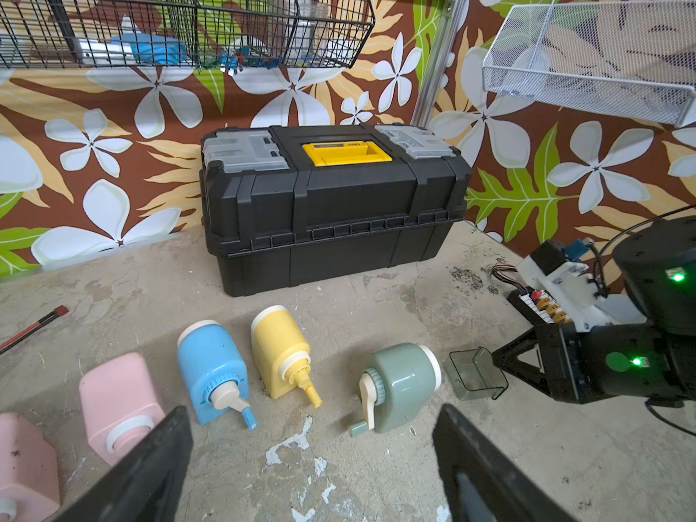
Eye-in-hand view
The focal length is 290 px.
estimated depth of the spot at pixel (594, 506): 33.0 centimetres
farther from camera (the spot at pixel (549, 53) vs the spot at pixel (102, 161)): The spot at pixel (549, 53)
farther of the spot at pixel (142, 308) and the spot at pixel (425, 372): The spot at pixel (142, 308)
the spot at pixel (393, 155) distance from viewpoint: 44.1 centimetres
depth at the spot at pixel (164, 84): 41.2 centimetres
distance the spot at pixel (549, 53) to the spot at pixel (393, 155): 37.3 centimetres
